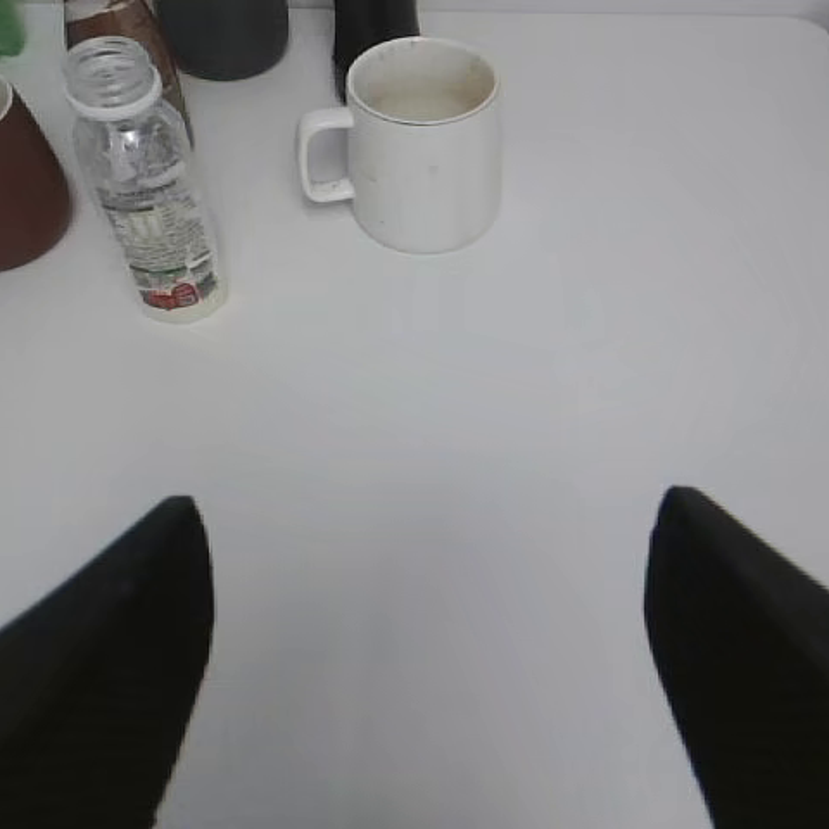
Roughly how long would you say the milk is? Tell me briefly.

It comes to about 14 cm.

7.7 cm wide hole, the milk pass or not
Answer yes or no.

Yes

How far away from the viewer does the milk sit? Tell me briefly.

Its depth is about 39 cm.

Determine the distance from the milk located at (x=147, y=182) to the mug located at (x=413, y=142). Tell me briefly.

Approximately 13 cm.

